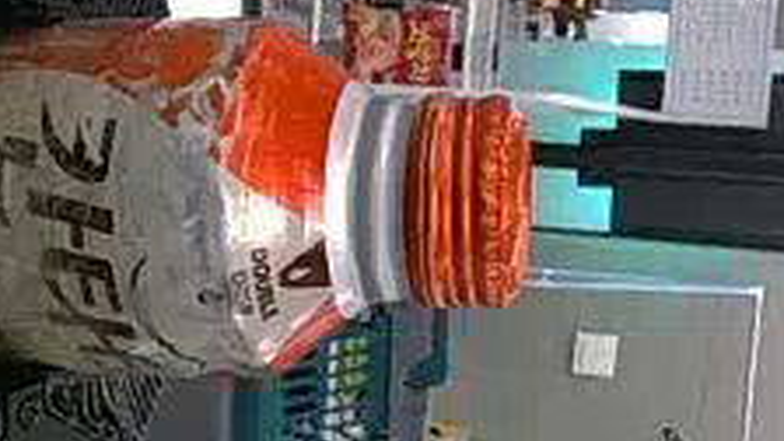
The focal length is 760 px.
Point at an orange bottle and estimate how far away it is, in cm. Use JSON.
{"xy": [120, 194], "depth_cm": 12.1}
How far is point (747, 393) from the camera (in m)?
2.08
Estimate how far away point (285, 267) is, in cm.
12.6
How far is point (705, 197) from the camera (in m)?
1.49
